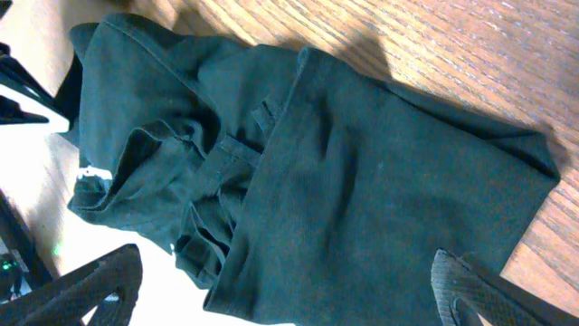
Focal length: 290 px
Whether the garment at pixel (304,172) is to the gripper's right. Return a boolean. true
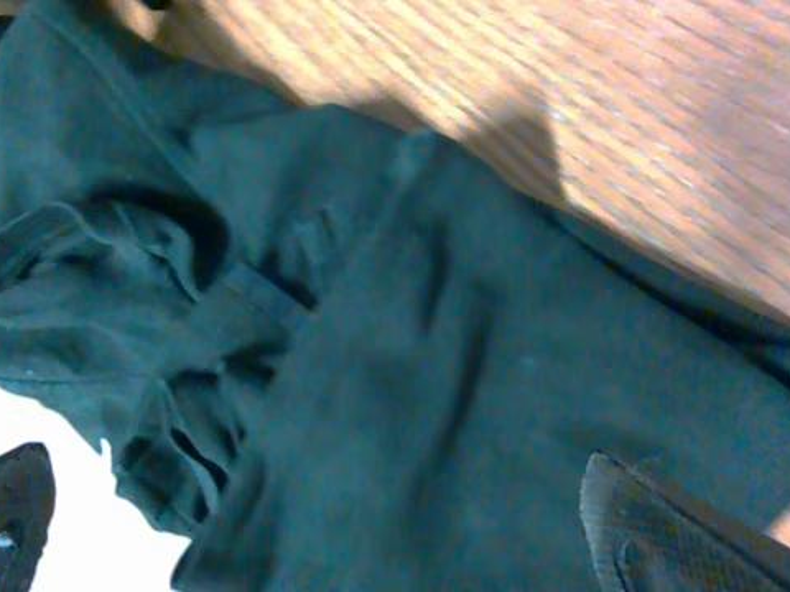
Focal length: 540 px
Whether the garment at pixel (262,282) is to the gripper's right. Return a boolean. false
